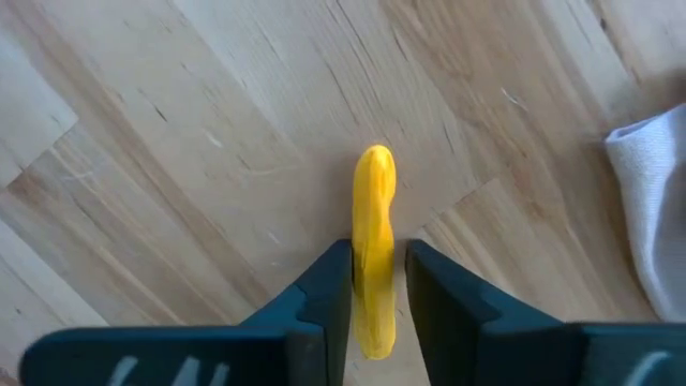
Query: how far is the point at (x=209, y=282) from the yellow stick at (x=374, y=250) in real life
Round it. Say it as you would aloud.
Result: two inches
Query: Depth of the yellow stick at (x=374, y=250) from the viewer? Round it. Say it as you would aloud.
Result: four inches
Query: How far would I have to move to get from the point at (x=650, y=218) to the point at (x=338, y=76) in a straight line? Round it. Say it as you would aloud.
Result: four inches
